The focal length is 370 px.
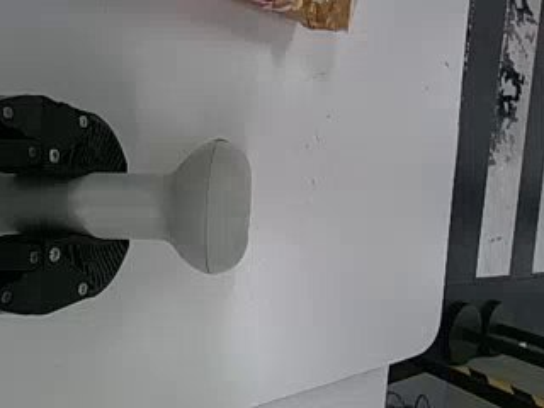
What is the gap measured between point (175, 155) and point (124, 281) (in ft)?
0.289

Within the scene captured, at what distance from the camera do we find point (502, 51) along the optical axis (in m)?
2.073

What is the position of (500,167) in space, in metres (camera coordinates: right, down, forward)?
(1.279, -0.206, 2.167)

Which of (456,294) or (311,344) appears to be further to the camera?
(456,294)

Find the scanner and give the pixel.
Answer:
(208,206)

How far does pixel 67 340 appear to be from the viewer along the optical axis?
0.694 ft

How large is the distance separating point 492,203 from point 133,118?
2.315 m

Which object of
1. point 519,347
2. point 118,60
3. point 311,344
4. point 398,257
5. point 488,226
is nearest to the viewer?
point 118,60

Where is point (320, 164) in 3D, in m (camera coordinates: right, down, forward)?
(0.040, -0.034, 0.317)

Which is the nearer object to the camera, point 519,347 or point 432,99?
point 432,99

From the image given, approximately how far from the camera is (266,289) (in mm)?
295

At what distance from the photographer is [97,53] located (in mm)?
208

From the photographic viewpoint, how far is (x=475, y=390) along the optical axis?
1185 mm

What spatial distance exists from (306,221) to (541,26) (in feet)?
9.123

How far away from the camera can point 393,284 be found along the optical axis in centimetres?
39.0

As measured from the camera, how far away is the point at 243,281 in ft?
0.926

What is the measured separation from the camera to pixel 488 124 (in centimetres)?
205.1

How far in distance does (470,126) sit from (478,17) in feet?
1.772
